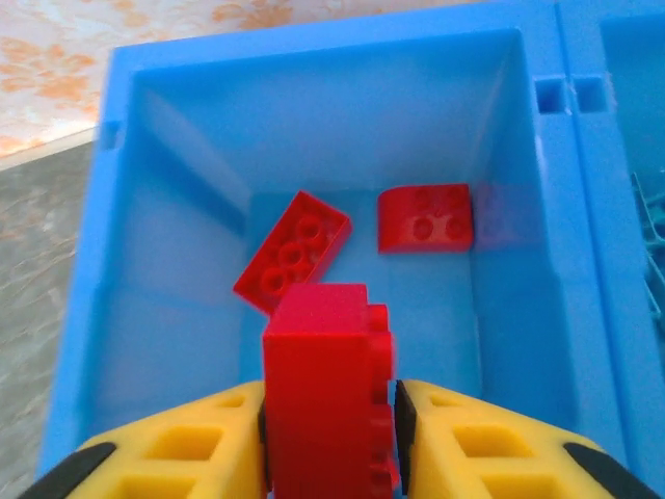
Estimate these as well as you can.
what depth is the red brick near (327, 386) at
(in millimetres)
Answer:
Maybe 68 millimetres.
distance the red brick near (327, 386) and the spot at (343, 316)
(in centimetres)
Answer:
approx 1.3 centimetres
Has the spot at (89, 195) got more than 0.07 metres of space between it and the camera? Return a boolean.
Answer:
True
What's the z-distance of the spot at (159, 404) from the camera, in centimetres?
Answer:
Somewhere near 15.0 centimetres.
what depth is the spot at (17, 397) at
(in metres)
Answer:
It's 0.238 metres away.
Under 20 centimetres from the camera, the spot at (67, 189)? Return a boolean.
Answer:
False
